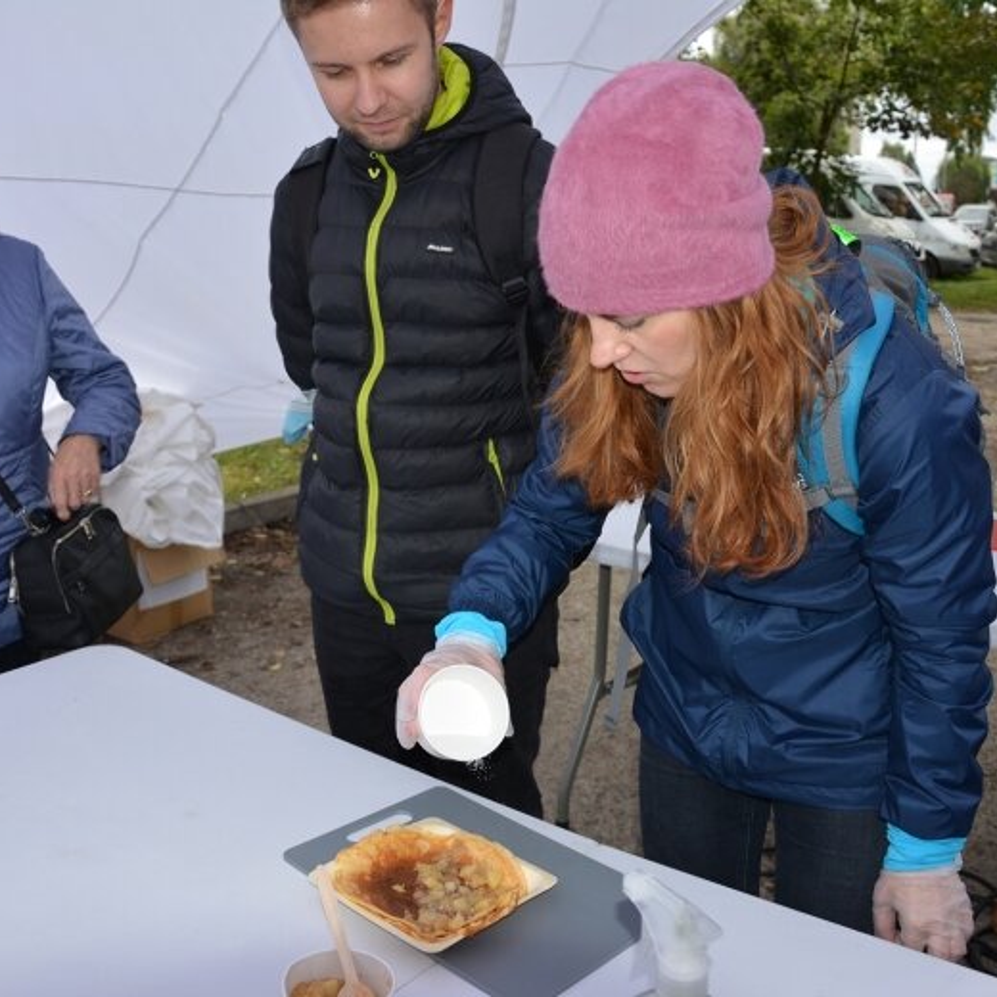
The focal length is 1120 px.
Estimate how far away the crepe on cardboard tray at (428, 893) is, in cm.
122.4
